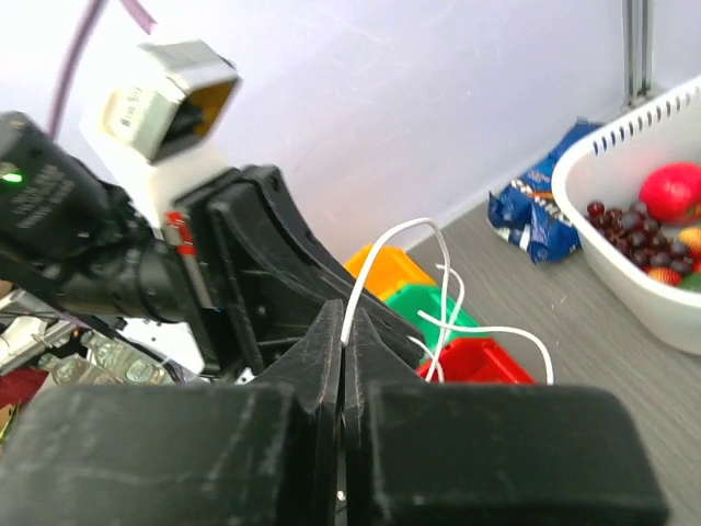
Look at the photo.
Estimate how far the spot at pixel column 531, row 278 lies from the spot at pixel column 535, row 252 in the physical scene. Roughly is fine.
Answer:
0.04m.
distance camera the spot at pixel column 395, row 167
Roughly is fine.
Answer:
0.74m.
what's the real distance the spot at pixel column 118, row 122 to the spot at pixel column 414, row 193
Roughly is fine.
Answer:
0.65m.
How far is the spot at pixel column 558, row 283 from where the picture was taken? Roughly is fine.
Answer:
0.59m.
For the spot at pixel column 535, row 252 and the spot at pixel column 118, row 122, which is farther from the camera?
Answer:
The spot at pixel column 535, row 252.
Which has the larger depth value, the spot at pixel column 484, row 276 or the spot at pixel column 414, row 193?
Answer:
The spot at pixel column 414, row 193.
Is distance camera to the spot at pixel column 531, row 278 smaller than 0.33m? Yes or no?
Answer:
No.
